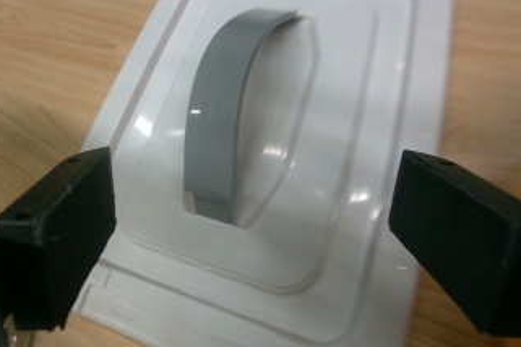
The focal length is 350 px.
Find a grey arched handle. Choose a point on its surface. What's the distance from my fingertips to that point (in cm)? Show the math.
Where the fingertips would meet: pixel (244, 172), depth: about 11.2 cm
Grey arched handle: pixel (226, 120), depth: about 14.5 cm
Ahead = object depth - fingertip depth = 14.5 - 11.2 = 3.3 cm
Right of the fingertips: about -0.5 cm
Down from the fingertips: about -1.9 cm
Total distance = sqrt(ahead^2 + right^2 + down^2) = sqrt(3.3^2 + (-0.5)^2 + (-1.9)^2) = 3.8 cm
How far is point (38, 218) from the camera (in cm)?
6.5
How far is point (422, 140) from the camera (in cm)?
16.5
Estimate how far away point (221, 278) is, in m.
0.162
